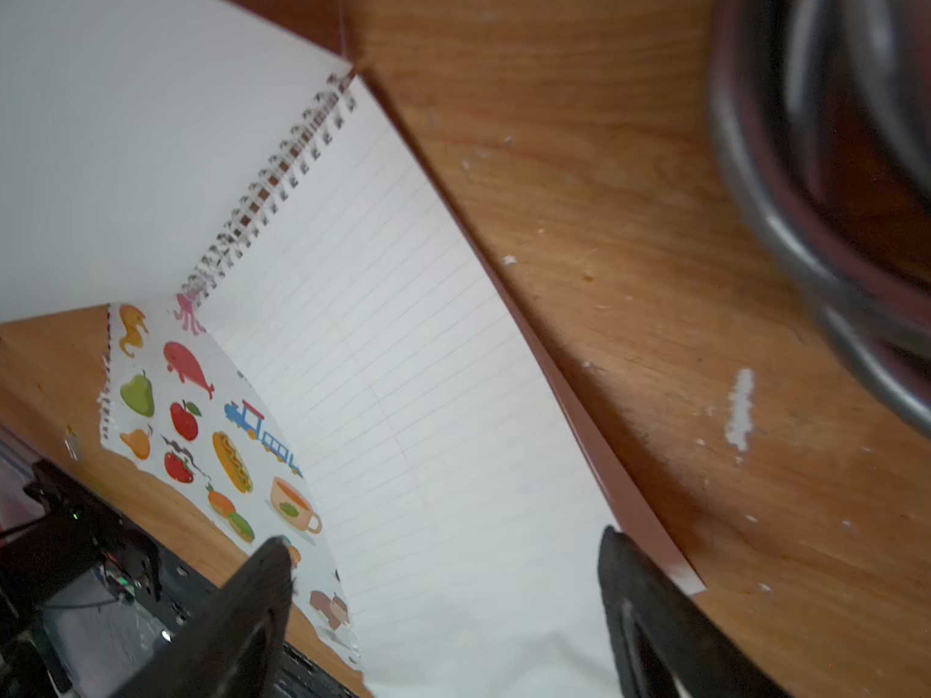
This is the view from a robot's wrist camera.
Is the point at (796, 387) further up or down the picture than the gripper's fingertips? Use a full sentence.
The point at (796, 387) is further up in the picture.
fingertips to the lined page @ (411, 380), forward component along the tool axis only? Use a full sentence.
Along where the gripper points, the separation between its tips and the lined page @ (411, 380) is 9.2 cm.
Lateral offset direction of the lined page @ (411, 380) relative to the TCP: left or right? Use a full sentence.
In this image, the lined page @ (411, 380) sits on the gripper's left.
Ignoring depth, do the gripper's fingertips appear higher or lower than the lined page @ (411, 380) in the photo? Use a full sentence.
The gripper's fingertips are lower in the photo.
